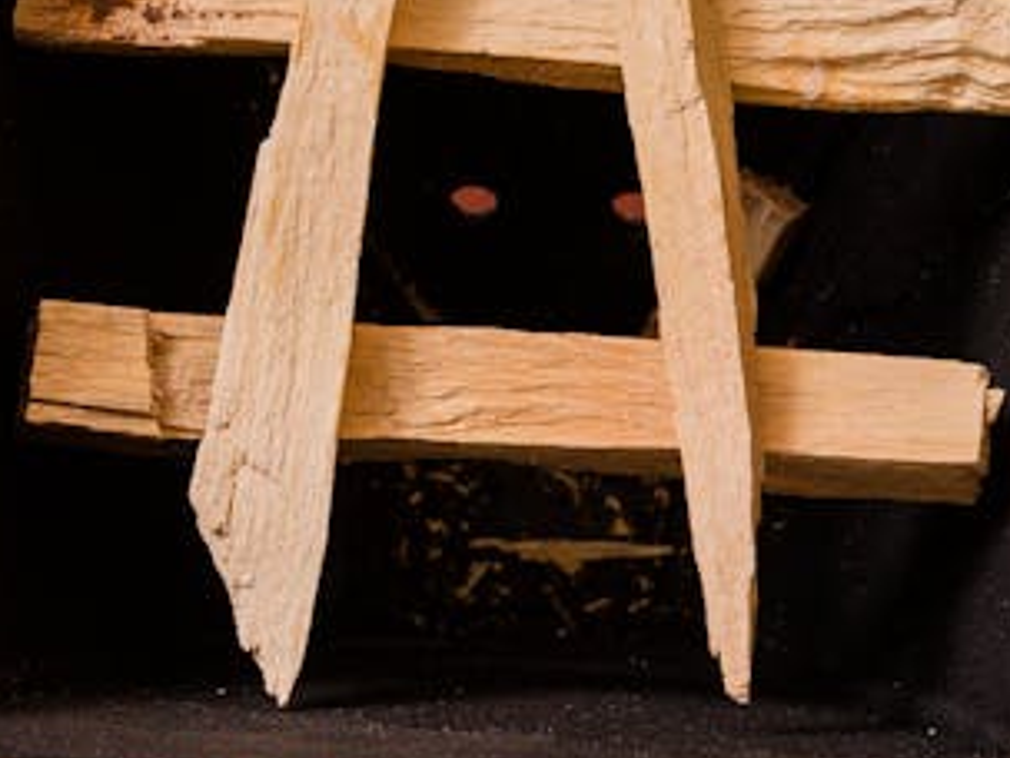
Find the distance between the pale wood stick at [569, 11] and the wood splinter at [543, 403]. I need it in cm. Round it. roughly 8 centimetres
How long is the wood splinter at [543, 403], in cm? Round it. It's about 19 centimetres long.
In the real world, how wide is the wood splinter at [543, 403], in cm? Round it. My estimate is 3 centimetres.
